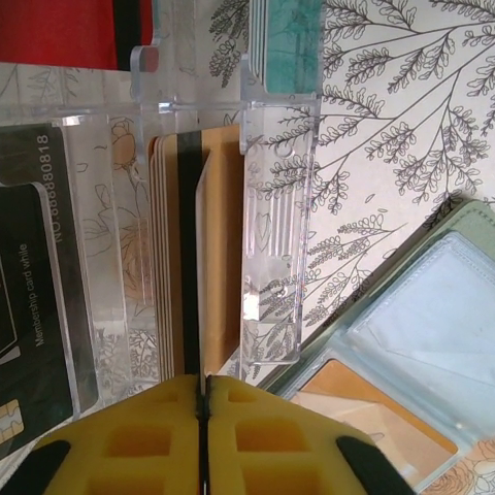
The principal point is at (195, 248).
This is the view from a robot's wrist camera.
Question: Write the position of the red card relative to the camera as x, y, z, in millimetres, using the axes x right, y down, z forward.
Answer: (-29, -43, 79)

